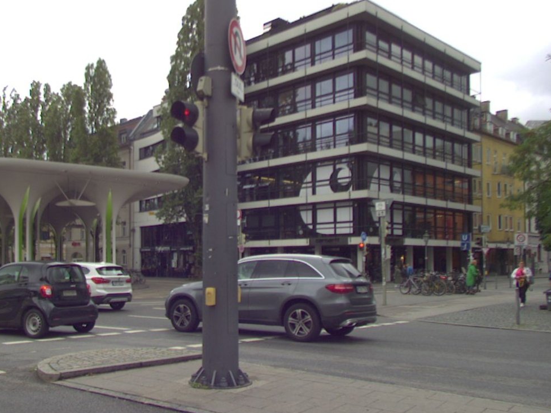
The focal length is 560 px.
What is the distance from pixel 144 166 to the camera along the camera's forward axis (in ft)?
218

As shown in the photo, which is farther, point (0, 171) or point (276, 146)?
point (0, 171)

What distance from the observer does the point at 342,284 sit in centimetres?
1048

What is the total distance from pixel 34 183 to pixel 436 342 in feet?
80.7

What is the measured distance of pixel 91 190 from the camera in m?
32.5

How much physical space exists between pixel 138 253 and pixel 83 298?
186ft

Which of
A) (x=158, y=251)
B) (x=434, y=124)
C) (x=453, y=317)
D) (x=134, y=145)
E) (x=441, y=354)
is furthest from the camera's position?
(x=134, y=145)

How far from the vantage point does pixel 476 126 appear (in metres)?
67.8

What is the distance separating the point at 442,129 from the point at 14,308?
51574 mm

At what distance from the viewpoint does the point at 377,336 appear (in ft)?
38.0

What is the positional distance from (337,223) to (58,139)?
4119 centimetres

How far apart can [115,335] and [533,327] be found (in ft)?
33.3

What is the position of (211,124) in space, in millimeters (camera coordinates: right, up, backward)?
(-728, 895, -6407)

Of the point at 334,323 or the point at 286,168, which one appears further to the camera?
the point at 286,168

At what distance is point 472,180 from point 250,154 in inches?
2436

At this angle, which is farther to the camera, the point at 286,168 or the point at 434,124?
the point at 434,124

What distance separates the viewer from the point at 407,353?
9900mm

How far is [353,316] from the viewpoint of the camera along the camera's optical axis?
10256 millimetres

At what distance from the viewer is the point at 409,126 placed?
176 ft

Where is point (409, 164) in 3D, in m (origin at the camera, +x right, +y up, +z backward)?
(11.16, 3.43, -52.03)

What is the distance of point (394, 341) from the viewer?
11.8 meters

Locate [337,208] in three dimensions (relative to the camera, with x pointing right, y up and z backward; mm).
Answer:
(4951, -200, -48439)

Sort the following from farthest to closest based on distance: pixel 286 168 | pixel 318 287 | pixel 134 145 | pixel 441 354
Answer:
1. pixel 134 145
2. pixel 286 168
3. pixel 318 287
4. pixel 441 354
